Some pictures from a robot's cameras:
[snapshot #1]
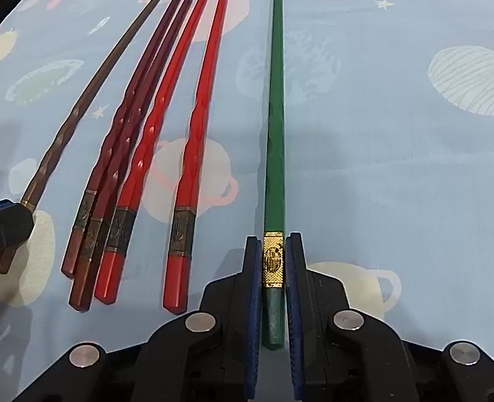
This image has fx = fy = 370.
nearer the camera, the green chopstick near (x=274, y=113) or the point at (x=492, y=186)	the point at (x=492, y=186)
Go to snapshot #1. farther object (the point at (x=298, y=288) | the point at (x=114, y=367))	the point at (x=298, y=288)
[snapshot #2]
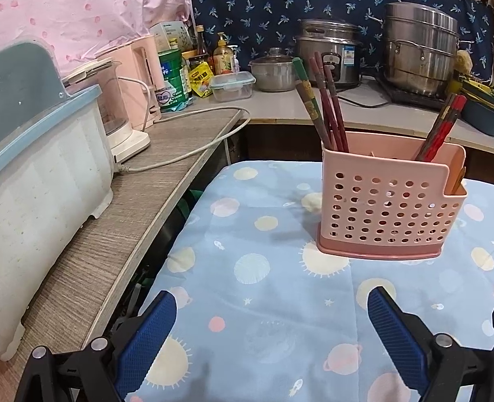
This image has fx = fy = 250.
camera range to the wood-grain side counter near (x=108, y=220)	32.9 centimetres
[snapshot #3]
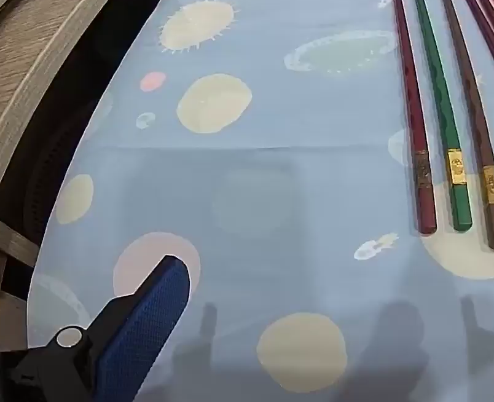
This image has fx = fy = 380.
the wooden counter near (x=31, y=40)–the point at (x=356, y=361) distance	27.3 centimetres
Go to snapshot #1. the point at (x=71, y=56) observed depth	23.2 centimetres
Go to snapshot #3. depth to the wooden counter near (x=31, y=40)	22.0 centimetres
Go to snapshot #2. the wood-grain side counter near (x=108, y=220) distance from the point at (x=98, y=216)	2.6 centimetres
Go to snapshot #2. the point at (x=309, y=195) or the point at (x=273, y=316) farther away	the point at (x=309, y=195)
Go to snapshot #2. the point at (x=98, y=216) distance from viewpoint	33.7 centimetres
